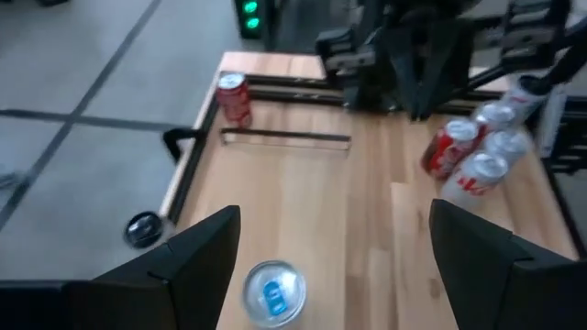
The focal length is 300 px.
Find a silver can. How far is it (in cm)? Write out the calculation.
Pixel: (273, 290)
Edge pixels: (242, 294), (305, 294)
Size in pixels = 305 − 242 = 63 px
True size ≈ 7.7 cm
Distance = focal length × true size ÷ size in pixels = 300 × 7.7 ÷ 63 = 36.7 cm
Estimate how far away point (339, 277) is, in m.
0.51
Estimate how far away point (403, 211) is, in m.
0.58
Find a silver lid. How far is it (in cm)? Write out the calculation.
Pixel: (231, 81)
Edge pixels: (218, 80), (243, 80)
Size in pixels = 243 − 218 = 25 px
True size ≈ 5.1 cm
Distance = focal length × true size ÷ size in pixels = 300 × 5.1 ÷ 25 = 61.2 cm
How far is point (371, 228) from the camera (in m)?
0.56
